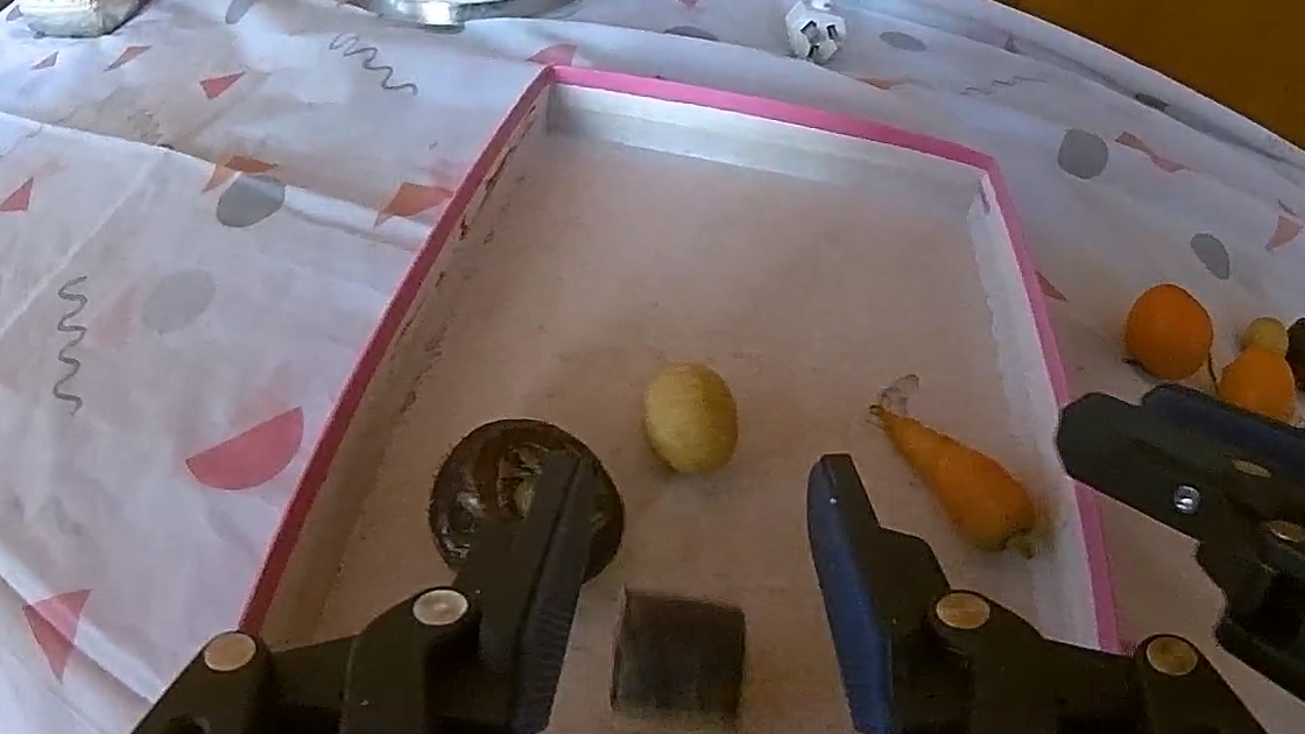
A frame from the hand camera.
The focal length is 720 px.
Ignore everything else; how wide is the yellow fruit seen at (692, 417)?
I'd say 25 millimeters.

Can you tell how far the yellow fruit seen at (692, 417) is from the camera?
Estimated at 175 millimeters.

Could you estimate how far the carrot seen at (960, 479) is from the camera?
It's about 178 millimeters away.

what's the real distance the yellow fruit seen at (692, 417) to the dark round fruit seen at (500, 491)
~52 millimeters

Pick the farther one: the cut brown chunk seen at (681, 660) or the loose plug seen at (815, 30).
The loose plug is deeper.

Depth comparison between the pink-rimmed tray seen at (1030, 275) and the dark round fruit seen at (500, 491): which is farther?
Probably the pink-rimmed tray.

